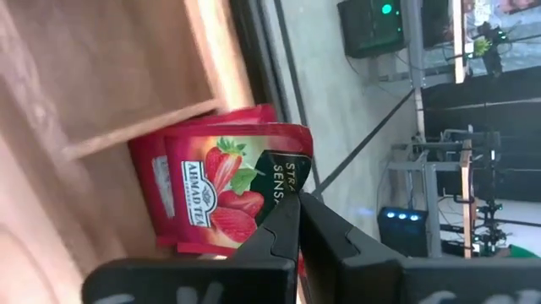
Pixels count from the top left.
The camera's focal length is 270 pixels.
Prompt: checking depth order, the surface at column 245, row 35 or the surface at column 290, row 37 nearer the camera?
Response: surface at column 245, row 35

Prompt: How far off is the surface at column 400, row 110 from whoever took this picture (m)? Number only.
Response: 3.52

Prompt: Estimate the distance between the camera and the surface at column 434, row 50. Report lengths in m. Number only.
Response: 2.15

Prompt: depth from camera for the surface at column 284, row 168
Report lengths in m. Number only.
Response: 0.11

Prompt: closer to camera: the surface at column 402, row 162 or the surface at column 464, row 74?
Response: surface at column 464, row 74

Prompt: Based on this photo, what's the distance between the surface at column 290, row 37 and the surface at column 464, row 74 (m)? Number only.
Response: 1.41

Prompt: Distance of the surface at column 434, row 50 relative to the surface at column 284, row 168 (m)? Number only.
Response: 2.55

